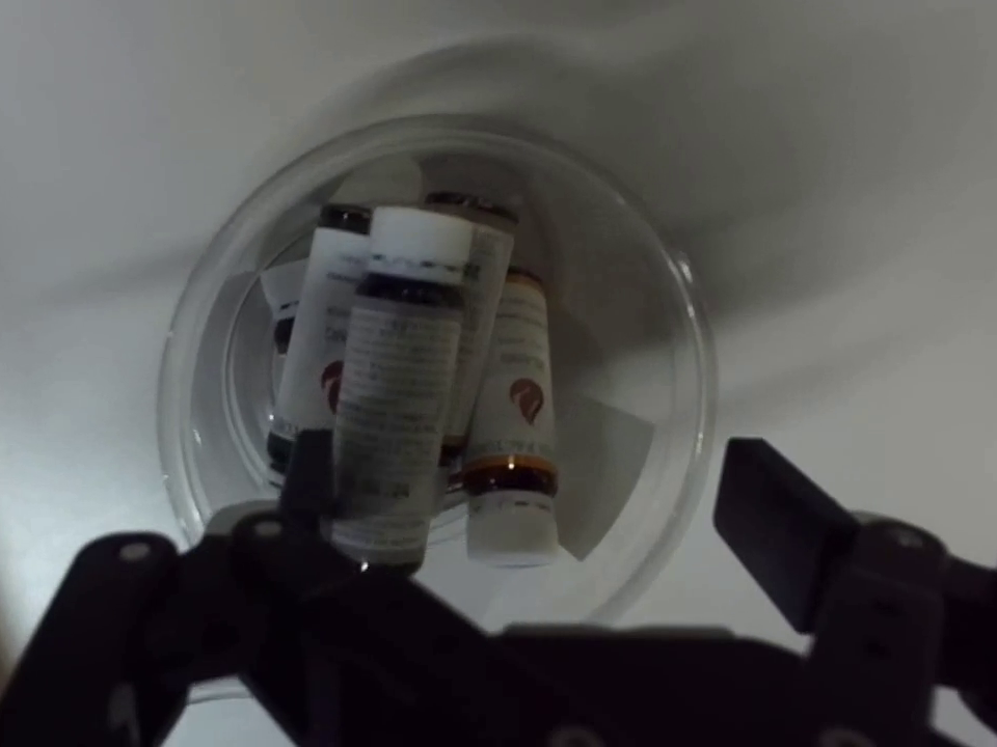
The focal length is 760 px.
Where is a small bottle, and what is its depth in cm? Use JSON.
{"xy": [407, 317], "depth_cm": 15.9}
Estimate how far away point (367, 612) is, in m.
0.090
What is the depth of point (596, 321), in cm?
23.5
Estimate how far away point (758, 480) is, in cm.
14.7
